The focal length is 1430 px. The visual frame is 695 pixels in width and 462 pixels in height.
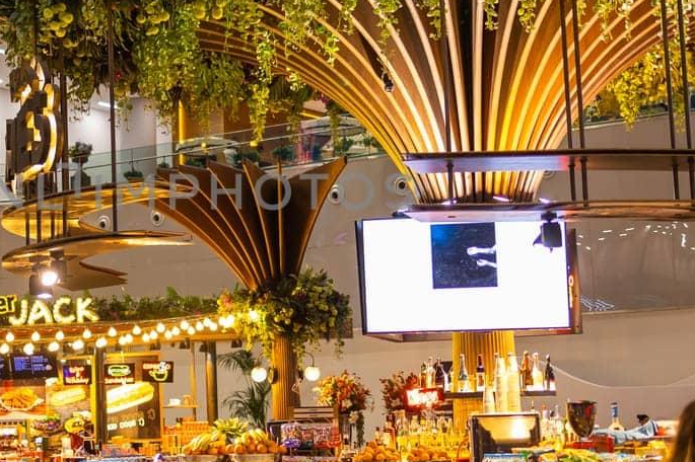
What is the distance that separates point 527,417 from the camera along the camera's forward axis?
27.5 ft

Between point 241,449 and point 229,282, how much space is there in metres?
12.8

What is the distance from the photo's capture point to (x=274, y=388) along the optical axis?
12436 mm

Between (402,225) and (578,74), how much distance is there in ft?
10.1

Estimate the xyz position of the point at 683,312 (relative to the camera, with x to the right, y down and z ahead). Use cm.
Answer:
(404, 98, 1798)

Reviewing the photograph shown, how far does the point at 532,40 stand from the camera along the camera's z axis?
8.72m

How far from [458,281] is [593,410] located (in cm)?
123

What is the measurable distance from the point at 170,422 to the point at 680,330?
6976 mm

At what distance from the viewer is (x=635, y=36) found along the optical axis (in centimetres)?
934

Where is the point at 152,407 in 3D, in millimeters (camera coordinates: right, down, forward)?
(-2639, 2405, 19282)

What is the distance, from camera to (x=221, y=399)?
19828mm

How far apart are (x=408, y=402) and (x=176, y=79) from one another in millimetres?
2836

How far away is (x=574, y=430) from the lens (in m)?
9.54

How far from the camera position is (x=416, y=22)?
28.3 ft

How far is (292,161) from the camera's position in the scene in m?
17.7

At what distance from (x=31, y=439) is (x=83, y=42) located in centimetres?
1055

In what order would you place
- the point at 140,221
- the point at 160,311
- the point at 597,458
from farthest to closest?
the point at 140,221, the point at 160,311, the point at 597,458

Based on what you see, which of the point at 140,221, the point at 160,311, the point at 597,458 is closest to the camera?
the point at 597,458

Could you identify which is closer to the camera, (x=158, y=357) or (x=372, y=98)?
(x=372, y=98)

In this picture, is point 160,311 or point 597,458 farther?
point 160,311

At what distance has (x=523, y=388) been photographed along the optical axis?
9360 mm

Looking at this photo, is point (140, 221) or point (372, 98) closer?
point (372, 98)

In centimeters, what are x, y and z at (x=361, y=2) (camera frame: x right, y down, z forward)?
(8, -138, 867)
